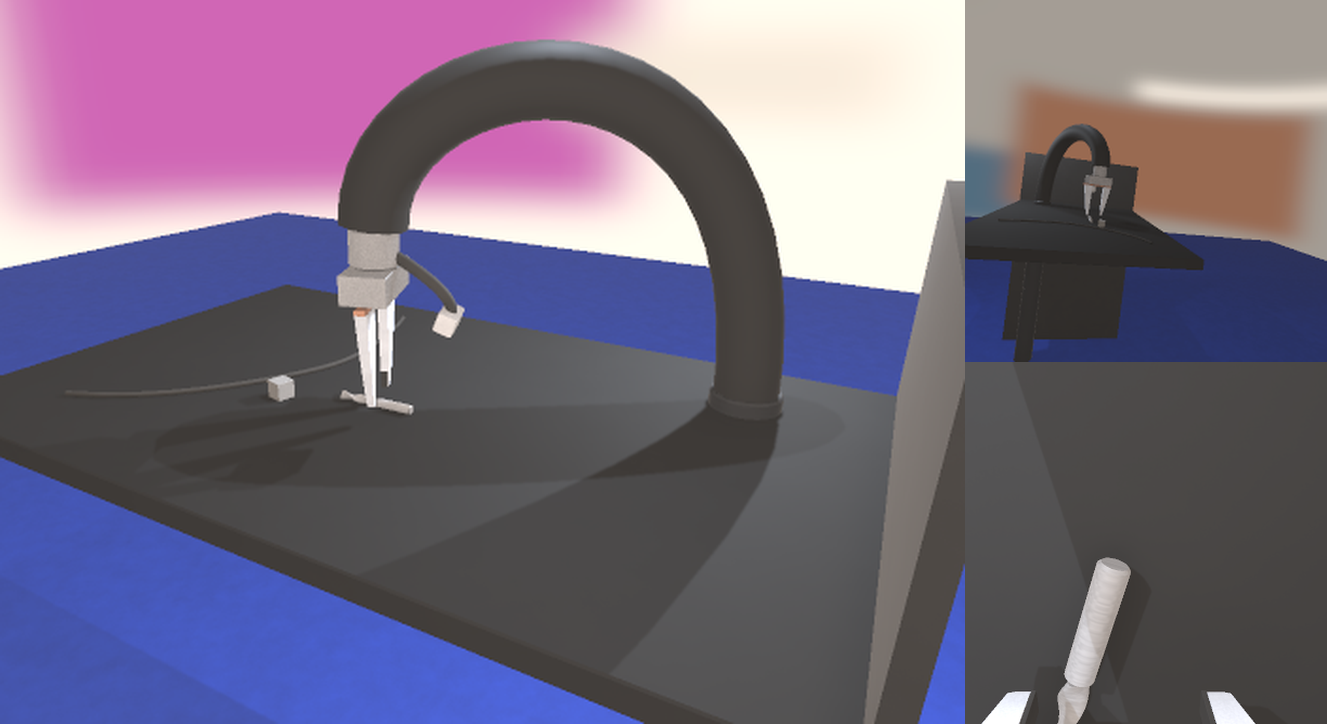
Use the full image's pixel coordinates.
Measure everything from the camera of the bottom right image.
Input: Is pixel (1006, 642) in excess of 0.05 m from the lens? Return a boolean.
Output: true
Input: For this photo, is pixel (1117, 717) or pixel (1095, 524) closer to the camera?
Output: pixel (1095, 524)
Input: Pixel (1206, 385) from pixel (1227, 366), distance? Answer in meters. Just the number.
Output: 0.007
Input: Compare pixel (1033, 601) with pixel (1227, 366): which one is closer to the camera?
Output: pixel (1227, 366)
